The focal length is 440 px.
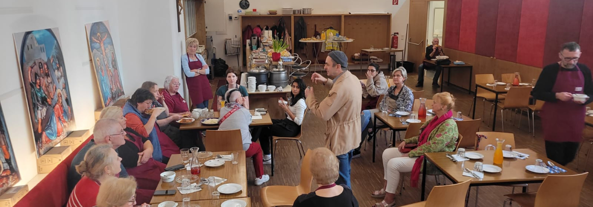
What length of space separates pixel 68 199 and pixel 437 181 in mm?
3886

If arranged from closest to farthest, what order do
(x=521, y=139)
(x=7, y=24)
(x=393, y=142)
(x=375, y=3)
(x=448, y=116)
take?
(x=7, y=24)
(x=448, y=116)
(x=393, y=142)
(x=521, y=139)
(x=375, y=3)

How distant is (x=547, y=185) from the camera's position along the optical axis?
3.38 meters

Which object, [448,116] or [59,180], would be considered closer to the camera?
[59,180]

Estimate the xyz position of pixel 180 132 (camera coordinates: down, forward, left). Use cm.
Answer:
(39, 576, 153)

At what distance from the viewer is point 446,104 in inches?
169

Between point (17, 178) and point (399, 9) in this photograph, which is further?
point (399, 9)

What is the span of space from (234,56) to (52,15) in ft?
35.7

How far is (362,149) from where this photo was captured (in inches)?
258

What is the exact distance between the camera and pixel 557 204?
347 centimetres

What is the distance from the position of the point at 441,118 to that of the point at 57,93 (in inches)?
143

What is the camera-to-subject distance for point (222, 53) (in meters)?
14.6

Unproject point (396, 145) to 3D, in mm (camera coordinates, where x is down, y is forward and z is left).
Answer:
(577, 6055, -1382)

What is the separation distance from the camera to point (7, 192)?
3.00 meters

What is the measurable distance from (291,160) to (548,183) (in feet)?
11.2

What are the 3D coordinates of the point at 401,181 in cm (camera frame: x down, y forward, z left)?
(89, 498, -120)

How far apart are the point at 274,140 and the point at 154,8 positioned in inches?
120

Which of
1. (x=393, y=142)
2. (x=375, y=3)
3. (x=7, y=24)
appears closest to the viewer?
(x=7, y=24)

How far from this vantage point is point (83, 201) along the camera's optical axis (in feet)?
9.59

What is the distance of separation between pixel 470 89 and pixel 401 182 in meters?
6.83

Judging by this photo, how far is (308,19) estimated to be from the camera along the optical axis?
588 inches

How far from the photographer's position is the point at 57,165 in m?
3.60

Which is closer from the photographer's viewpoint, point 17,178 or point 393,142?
point 17,178
